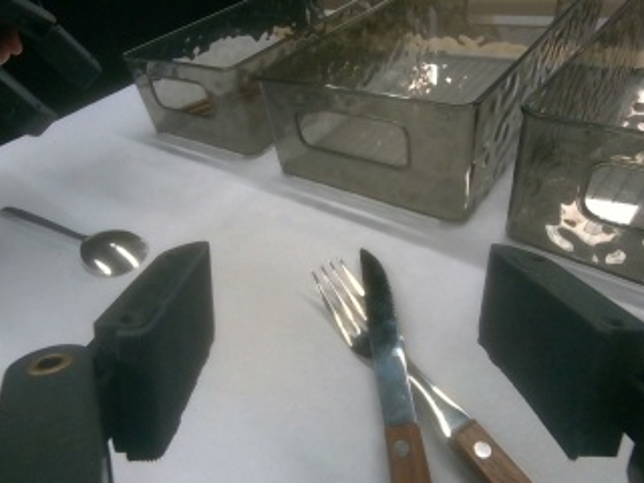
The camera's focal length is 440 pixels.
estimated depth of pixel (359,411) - 19 centimeters.
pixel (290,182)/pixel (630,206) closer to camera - Pixel (630,206).
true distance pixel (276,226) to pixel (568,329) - 23 centimeters.
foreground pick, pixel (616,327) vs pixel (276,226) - Pixel (616,327).
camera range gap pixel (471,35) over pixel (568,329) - 37 centimeters.
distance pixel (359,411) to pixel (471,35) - 41 centimeters.
